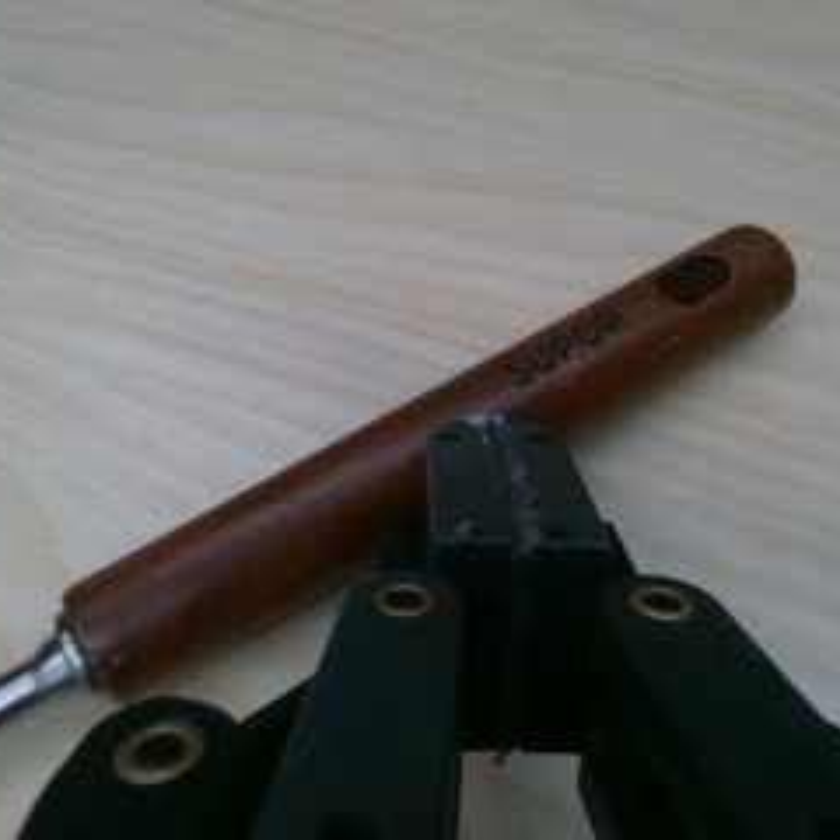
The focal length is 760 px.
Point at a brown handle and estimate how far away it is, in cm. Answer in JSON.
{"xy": [274, 544], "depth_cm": 10.3}
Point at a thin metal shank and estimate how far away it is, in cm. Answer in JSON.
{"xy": [54, 673], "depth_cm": 10.0}
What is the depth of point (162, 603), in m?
0.097
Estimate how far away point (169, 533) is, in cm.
10.5
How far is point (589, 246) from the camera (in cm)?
14.8
